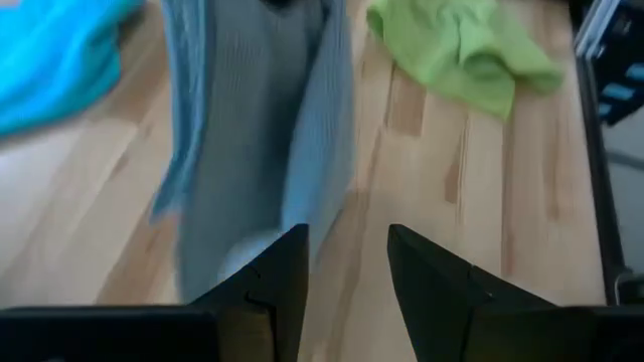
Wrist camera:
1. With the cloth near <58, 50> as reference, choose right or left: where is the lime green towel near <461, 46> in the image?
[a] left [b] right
b
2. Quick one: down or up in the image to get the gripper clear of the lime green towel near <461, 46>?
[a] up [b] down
b
